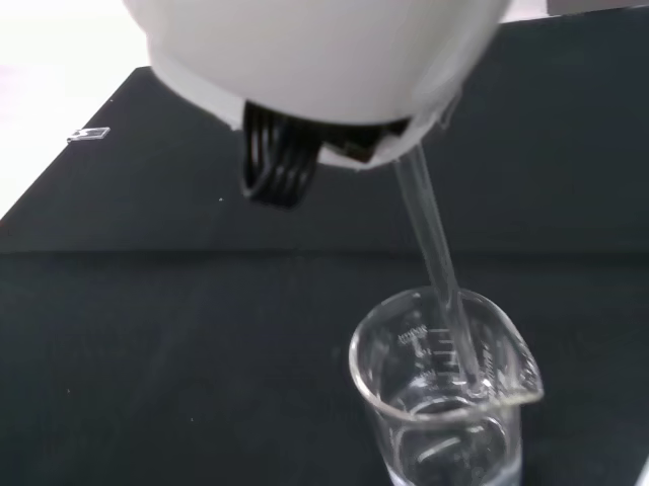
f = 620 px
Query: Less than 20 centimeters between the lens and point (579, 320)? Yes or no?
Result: no
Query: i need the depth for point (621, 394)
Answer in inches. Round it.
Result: about 13 inches
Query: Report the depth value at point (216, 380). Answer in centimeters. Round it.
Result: about 39 centimeters
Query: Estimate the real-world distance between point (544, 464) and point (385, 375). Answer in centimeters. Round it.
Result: about 9 centimeters
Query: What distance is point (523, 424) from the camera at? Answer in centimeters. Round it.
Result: about 32 centimeters
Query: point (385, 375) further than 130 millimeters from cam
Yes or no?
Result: yes
